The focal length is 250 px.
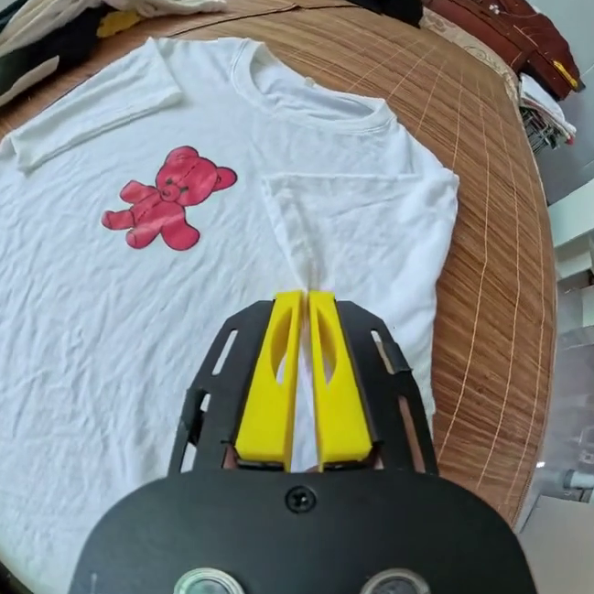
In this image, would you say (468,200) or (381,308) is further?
(468,200)

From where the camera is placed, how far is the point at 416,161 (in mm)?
261

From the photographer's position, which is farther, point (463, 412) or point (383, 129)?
point (383, 129)

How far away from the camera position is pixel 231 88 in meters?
0.239

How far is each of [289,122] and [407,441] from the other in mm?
292

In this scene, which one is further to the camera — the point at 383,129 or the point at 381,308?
the point at 383,129

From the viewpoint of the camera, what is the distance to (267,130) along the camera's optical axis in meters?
0.228

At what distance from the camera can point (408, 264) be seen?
0.695 feet

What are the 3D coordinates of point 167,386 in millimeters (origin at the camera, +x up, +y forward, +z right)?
(-56, 146, -83)

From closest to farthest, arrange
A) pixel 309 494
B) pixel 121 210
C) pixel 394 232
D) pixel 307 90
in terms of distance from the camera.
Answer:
pixel 309 494, pixel 121 210, pixel 394 232, pixel 307 90

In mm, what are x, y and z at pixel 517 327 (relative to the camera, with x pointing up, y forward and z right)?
(-33, 229, 258)

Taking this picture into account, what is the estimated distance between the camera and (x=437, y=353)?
197mm

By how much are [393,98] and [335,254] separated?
1.067ft

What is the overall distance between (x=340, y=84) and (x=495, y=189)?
0.924 ft

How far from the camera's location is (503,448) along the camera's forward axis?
17.9cm

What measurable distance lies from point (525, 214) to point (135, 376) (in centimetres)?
54.8

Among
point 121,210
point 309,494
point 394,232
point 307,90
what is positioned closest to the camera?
point 309,494

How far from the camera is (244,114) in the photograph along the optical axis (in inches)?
9.03

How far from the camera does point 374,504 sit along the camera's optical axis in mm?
41

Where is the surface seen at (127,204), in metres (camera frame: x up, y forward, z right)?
(0.076, 0.176, -0.139)

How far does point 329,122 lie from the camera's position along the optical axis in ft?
0.826

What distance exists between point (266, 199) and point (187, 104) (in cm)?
16.1

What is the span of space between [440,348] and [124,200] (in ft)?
0.973
